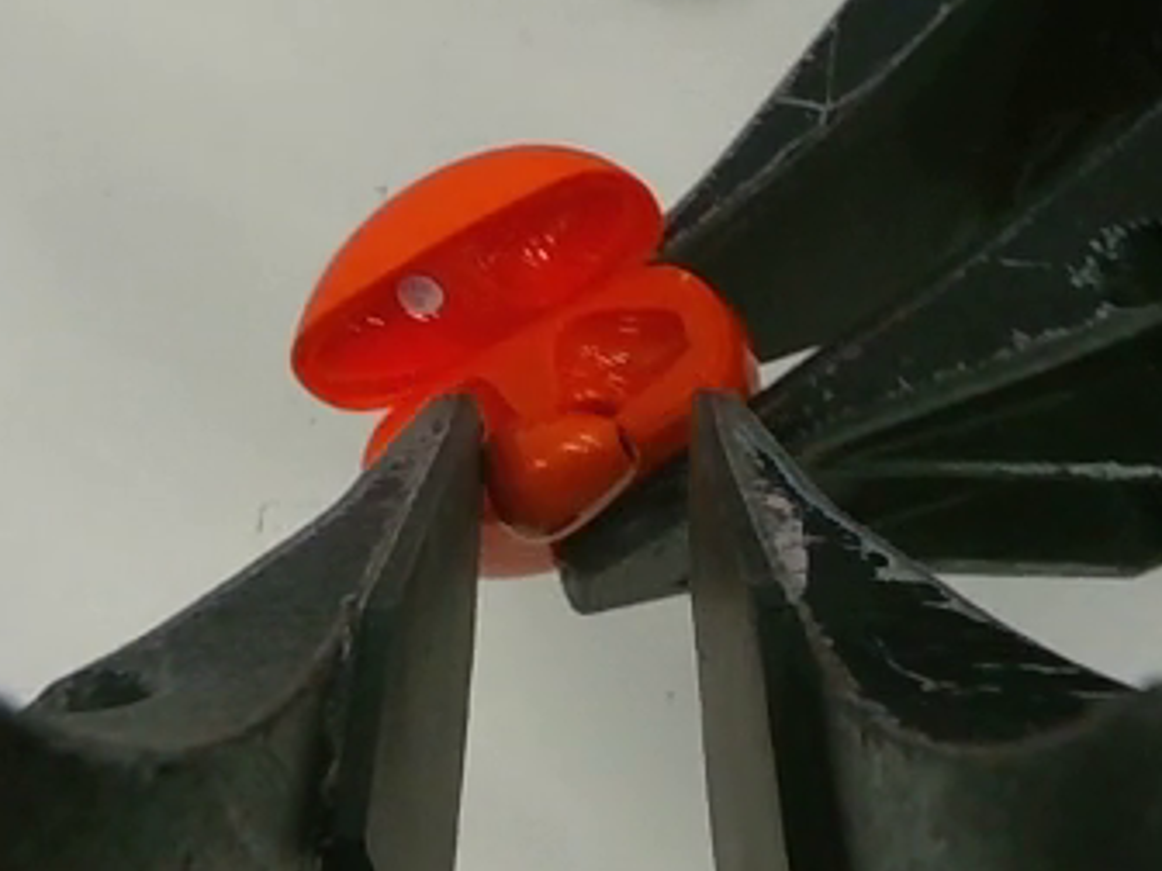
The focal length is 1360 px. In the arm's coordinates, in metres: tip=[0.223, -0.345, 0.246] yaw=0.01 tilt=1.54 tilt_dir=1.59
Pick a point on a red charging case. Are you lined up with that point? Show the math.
Red charging case: at (506, 285)
Going straight down, the gripper lands at: (586, 437)
Error right in the image ≈ -0.009 m
Error up in the image ≈ 0.016 m
Image right, in the arm's axes = (cos(yaw), sin(yaw)) = (cos(0.01), sin(0.01)) = (1.000, 0.010)
Image up, in the arm's axes = (-sin(yaw), cos(yaw)) = (-0.010, 1.000)
Move = error right * image right + error up * image up = -0.009 * (1.000, 0.010) + 0.016 * (-0.010, 1.000) = (-0.009, 0.016) m
New position = tip + move = (0.223, -0.345) + (-0.009, 0.016) = (0.214, -0.329) m
Length of the move = sqrt((-0.009)^2 + 0.016^2) = 0.018 m
Lined up (within 0.02 m)? 0.018 < 0.02, so yes
